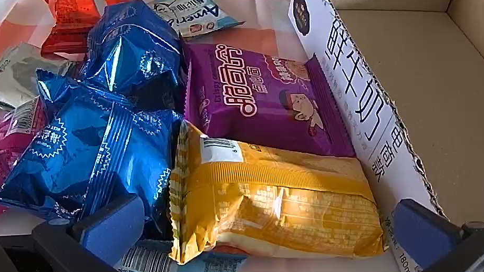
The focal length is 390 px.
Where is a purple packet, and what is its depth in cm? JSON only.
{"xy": [249, 97], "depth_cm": 23.4}
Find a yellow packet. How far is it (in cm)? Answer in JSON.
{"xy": [264, 201], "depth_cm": 17.1}
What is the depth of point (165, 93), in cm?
22.7
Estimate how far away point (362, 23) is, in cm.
35.4
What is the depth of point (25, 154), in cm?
14.4
